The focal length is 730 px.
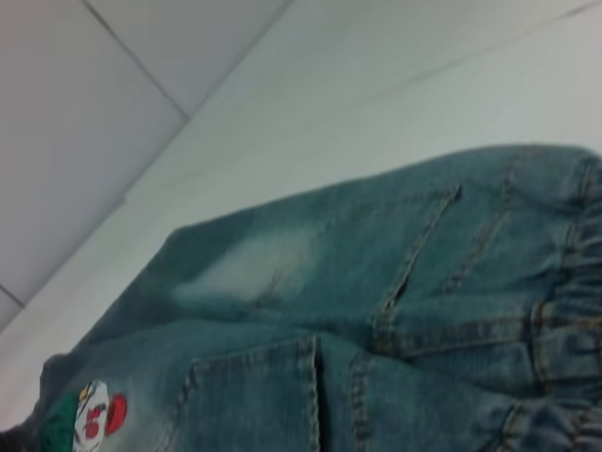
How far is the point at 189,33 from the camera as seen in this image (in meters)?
1.155

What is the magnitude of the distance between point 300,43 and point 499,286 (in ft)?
2.539

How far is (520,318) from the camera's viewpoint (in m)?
0.260

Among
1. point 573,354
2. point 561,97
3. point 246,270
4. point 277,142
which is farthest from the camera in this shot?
point 277,142

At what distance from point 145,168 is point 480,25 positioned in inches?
23.73

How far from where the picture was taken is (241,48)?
1.219m

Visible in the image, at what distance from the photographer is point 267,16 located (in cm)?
126.6

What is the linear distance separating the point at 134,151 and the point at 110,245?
0.223 metres

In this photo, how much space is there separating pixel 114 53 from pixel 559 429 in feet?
3.161

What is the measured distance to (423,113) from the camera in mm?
549

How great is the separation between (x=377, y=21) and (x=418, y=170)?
17.12 inches

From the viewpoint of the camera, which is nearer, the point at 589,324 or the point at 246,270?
the point at 589,324

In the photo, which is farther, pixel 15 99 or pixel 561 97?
pixel 15 99

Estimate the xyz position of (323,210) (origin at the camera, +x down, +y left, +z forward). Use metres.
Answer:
(-0.011, -0.016, 0.514)

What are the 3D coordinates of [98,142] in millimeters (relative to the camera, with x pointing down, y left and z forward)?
(-117, 286, 1029)

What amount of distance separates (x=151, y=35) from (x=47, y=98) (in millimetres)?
201

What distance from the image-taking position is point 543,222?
1.037ft

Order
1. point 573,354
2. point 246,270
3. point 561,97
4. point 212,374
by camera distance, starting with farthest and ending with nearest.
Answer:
point 246,270, point 561,97, point 212,374, point 573,354

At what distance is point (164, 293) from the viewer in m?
0.607

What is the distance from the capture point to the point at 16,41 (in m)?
0.973

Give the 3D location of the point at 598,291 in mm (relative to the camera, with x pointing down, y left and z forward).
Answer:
(22, -102, 255)

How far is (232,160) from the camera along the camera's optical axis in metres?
0.805
